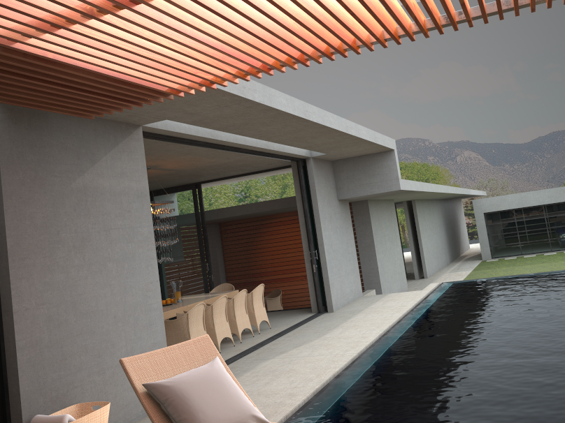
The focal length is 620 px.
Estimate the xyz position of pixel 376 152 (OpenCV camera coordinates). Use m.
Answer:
(2.14, -1.34, 13.92)

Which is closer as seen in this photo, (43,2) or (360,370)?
(43,2)

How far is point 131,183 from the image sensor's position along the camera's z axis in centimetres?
714

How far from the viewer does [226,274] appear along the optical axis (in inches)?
746

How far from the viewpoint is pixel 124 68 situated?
458cm

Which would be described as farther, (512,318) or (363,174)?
(363,174)

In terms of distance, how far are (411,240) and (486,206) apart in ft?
21.4

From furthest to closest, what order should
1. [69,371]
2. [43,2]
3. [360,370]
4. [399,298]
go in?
[399,298] > [360,370] > [69,371] > [43,2]

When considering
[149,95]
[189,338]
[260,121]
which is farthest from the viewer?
[189,338]

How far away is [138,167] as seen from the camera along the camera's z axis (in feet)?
24.0

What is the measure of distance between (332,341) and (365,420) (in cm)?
404

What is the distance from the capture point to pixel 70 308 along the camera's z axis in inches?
237

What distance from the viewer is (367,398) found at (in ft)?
20.8

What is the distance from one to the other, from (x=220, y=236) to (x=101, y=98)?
13925 mm

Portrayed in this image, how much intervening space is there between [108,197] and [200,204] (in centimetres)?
833

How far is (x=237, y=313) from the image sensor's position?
1073cm

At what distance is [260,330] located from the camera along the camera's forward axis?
1173 centimetres

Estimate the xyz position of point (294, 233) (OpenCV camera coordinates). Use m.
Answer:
(0.36, 0.63, 18.08)

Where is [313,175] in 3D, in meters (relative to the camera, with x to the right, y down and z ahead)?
(0.66, -0.77, 13.06)

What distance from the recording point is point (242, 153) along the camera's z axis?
11.1 meters

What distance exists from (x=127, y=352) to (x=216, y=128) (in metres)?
3.15

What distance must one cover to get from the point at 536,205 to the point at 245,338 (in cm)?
2043

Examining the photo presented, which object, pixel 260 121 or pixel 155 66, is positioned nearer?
pixel 155 66
